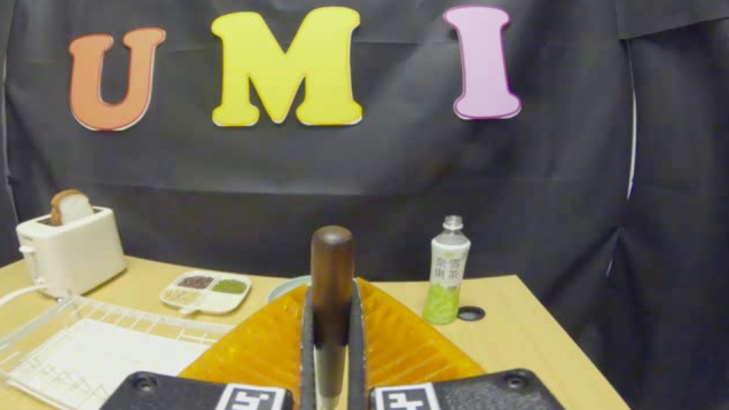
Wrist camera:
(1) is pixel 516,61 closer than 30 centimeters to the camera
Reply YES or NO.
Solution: NO
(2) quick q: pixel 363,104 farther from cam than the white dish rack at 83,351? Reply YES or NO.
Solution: YES
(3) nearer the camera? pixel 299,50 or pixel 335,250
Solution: Pixel 335,250
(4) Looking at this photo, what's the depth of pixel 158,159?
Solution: 77.4 centimeters
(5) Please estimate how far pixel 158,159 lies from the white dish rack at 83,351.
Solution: 56.4 centimeters
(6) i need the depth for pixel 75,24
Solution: 64.8 centimeters
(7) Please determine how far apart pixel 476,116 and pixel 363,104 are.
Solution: 24.9 centimeters
